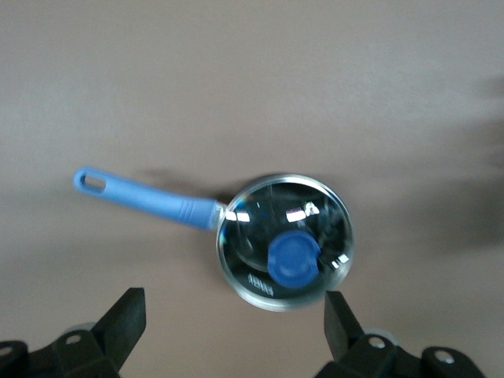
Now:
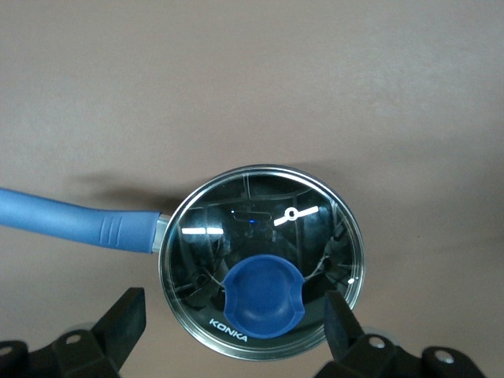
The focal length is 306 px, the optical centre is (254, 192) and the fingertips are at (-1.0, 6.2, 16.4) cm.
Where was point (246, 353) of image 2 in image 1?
[271, 303]
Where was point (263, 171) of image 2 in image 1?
[295, 180]
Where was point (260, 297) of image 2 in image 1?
[290, 259]
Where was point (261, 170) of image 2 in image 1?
[293, 179]
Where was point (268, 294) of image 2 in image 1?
[296, 257]
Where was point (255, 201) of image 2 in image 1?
[286, 198]
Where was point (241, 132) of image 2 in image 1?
[270, 148]
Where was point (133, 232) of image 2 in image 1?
[200, 213]
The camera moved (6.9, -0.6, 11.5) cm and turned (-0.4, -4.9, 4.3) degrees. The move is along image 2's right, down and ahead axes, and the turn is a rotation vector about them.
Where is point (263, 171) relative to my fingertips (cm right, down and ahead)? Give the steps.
Same point in image 1: (295, 180)
Lens distortion: small
Corrected for the turn = (295, 180) rotated by (0.4, 4.9, -4.3) degrees = (321, 174)
Parallax in x = 321 − 263 = 58 px
Pixels from centre = 321 − 254 = 67 px
Depth = (focal length × move right − pixels from centre × move ahead) ÷ parallax = (306 × 6.9 − 67 × 11.5) ÷ 58 = (2111.4 − 770.5) ÷ 58 = 1340.9 ÷ 58 = 23.1 cm
Right of the camera = (x − centre x) × depth ÷ focal length = (263 − 254) × 23.1 ÷ 306 = 0.7 cm
Down from the camera = (y − centre y) × depth ÷ focal length = (171 − 192) × 23.1 ÷ 306 = -1.6 cm
From the fingertips = (right, down, depth) − fingertips = (0.7, -1.6, 23.1) − (-1.0, 6.2, 16.4) = (1.7, -7.8, 6.7) cm
Is that point where the fingertips would close? no
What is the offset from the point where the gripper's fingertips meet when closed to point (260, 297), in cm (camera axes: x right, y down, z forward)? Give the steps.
Same point in image 1: (290, 259)
Lens distortion: small
Corrected for the turn = (290, 259) rotated by (0.4, 4.9, -4.3) degrees = (322, 254)
Parallax in x = 322 − 260 = 62 px
Pixels from centre = 322 − 254 = 68 px
Depth = (focal length × move right − pixels from centre × move ahead) ÷ parallax = (306 × 6.9 − 68 × 11.5) ÷ 62 = (2111.4 − 782) ÷ 62 = 1329.4 ÷ 62 = 21.4 cm
Right of the camera = (x − centre x) × depth ÷ focal length = (260 − 254) × 21.4 ÷ 306 = 0.4 cm
Down from the camera = (y − centre y) × depth ÷ focal length = (297 − 192) × 21.4 ÷ 306 = 7.3 cm
From the fingertips = (right, down, depth) − fingertips = (0.4, 7.3, 21.4) − (-1.0, 6.2, 16.4) = (1.4, 1.1, 5.0) cm
Is that point where the fingertips would close? no
